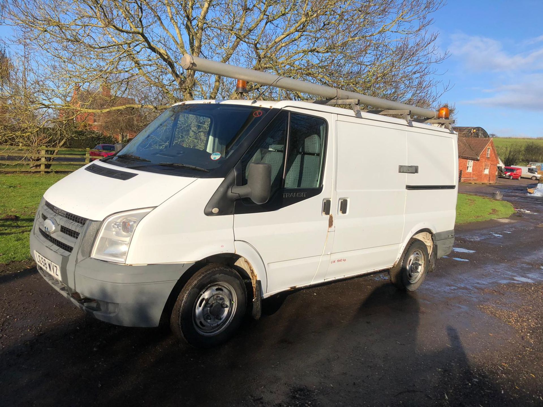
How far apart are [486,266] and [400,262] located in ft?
11.8

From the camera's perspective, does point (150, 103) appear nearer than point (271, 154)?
No

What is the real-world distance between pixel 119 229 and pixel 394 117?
4.36 m

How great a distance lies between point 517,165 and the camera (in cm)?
6781

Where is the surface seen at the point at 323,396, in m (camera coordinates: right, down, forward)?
(0.42, 1.54, 3.26)

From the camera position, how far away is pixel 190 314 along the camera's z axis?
3.57 m

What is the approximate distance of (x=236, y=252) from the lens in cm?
368

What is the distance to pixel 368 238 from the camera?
4.98 m

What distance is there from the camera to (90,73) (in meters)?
9.62

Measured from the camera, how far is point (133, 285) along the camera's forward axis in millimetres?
3193

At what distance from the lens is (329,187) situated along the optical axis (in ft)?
14.4

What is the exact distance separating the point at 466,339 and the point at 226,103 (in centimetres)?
377

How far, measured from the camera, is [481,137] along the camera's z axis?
53.4 meters

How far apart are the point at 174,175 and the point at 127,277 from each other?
937 millimetres

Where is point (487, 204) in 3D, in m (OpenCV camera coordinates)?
(11.67, 0.04, 21.98)

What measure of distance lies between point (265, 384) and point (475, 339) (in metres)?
2.71

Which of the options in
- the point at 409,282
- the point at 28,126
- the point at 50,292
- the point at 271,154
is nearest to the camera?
the point at 271,154

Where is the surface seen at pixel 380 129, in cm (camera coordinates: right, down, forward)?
(134, -92, 504)

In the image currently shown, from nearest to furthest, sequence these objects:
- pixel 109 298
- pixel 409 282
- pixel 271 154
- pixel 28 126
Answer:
1. pixel 109 298
2. pixel 271 154
3. pixel 409 282
4. pixel 28 126

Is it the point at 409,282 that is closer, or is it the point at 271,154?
the point at 271,154

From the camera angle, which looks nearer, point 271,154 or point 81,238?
point 81,238

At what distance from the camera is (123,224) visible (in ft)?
10.6

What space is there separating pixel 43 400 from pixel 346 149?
361cm
